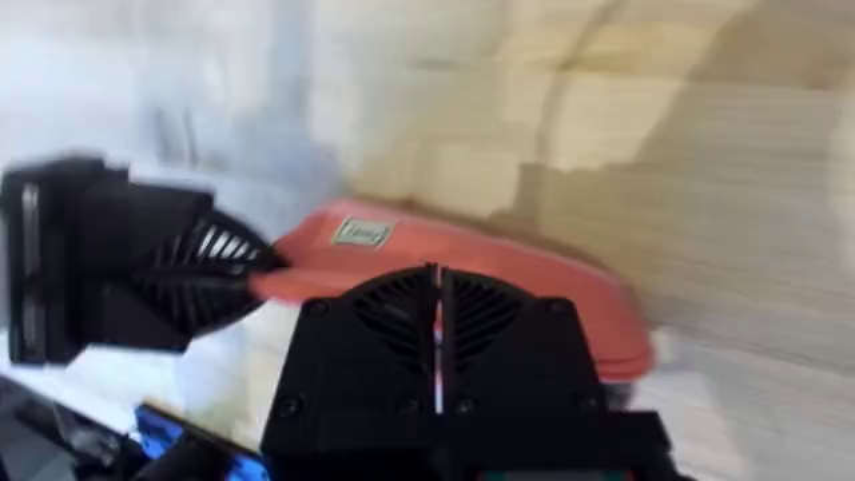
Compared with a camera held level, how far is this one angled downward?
57°

